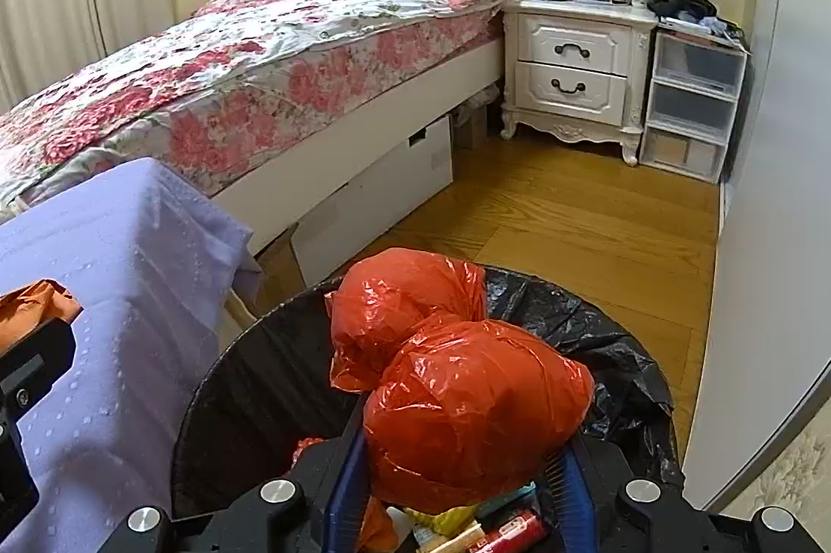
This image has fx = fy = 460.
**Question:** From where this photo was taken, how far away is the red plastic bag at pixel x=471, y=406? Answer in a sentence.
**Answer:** The camera is 8.5 cm from the red plastic bag at pixel x=471, y=406.

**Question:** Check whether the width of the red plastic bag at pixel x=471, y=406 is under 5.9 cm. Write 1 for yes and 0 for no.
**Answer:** 1

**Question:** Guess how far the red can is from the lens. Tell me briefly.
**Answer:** I'd say 25.8 cm.

